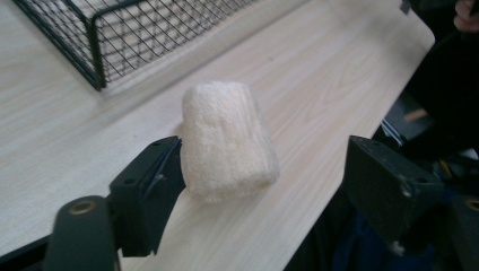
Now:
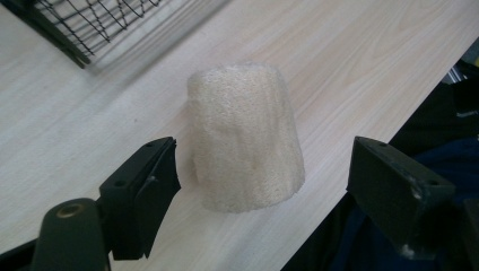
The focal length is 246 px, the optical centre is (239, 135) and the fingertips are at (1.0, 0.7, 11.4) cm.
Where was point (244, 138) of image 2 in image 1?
[227, 126]
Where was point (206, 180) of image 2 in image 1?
[196, 165]
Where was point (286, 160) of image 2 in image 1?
[261, 145]
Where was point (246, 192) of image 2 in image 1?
[231, 165]
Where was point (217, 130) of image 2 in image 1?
[206, 124]
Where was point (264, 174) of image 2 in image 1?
[245, 151]
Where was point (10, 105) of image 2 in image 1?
[31, 117]
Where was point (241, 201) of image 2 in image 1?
[226, 174]
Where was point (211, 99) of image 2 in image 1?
[202, 102]
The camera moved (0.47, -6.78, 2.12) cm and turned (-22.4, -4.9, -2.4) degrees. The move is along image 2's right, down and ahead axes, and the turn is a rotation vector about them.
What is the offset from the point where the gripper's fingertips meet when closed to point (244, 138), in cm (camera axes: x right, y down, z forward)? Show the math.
Same point in image 1: (227, 126)
Lens distortion: small
Corrected for the turn = (227, 126) rotated by (22.4, 4.9, 2.4) degrees = (251, 23)
Shift in y = 23 - 138 = -115 px
Pixels from centre = 23 - 135 = -112 px
Depth = (focal length × move down - pixels from centre × move ahead) / shift = (246 × (-6.78) - (-112) × 2.12) / (-115) = (-1667.88 - (-237.44)) / (-115) = -1430.44 / (-115) = 12.4 cm
Right of the camera = (x - centre x) × depth / focal length = (244 - 239) × 12.4 / 246 = 0.3 cm
Down from the camera = (y - centre y) × depth / focal length = (138 - 135) × 12.4 / 246 = 0.2 cm
Offset = (right, down, depth) - fingertips = (0.3, 0.2, 12.4) - (1.0, 0.7, 11.4) = (-0.7, -0.5, 1.0) cm
Between the fingers? maybe
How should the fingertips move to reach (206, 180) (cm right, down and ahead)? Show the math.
Same point in image 1: (196, 165)
Lens distortion: small
Corrected for the turn = (196, 165) rotated by (22.4, 4.9, 2.4) degrees = (218, 66)
Shift in y = 66 - 180 = -114 px
Pixels from centre = 66 - 135 = -69 px
Depth = (focal length × move down - pixels from centre × move ahead) / shift = (246 × (-6.78) - (-69) × 2.12) / (-114) = (-1667.88 - (-146.28)) / (-114) = -1521.6 / (-114) = 13.3 cm
Right of the camera = (x - centre x) × depth / focal length = (206 - 239) × 13.3 / 246 = -1.8 cm
Down from the camera = (y - centre y) × depth / focal length = (180 - 135) × 13.3 / 246 = 2.4 cm
Offset = (right, down, depth) - fingertips = (-1.8, 2.4, 13.3) - (1.0, 0.7, 11.4) = (-2.8, 1.7, 1.9) cm
Between the fingers? no
